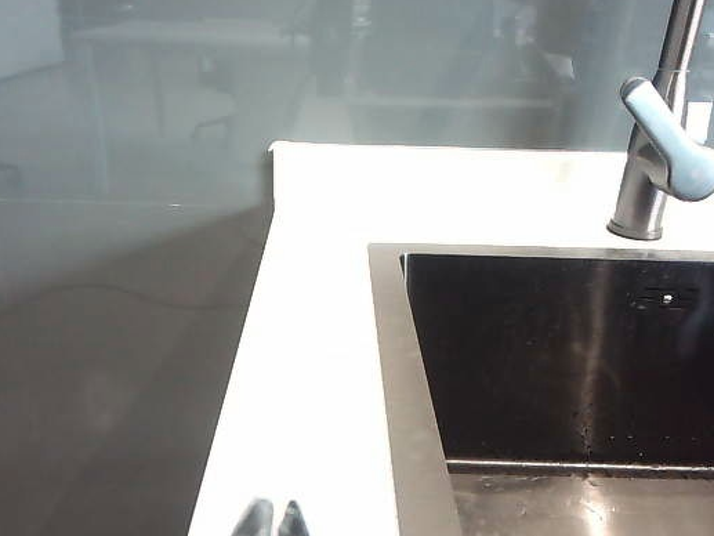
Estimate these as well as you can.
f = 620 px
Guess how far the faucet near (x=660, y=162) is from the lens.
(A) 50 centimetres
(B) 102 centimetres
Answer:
A
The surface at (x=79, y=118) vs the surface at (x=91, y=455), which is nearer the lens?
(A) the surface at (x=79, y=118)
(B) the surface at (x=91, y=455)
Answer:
A
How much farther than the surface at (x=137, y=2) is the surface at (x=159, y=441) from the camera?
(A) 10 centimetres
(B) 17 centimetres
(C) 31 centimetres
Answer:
B
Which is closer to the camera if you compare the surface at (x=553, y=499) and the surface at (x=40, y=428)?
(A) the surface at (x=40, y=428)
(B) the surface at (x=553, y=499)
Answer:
B
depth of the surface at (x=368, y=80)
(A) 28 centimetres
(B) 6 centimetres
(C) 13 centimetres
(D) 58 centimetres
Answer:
D
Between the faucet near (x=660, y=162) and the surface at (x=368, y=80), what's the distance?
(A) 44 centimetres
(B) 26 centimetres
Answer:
B
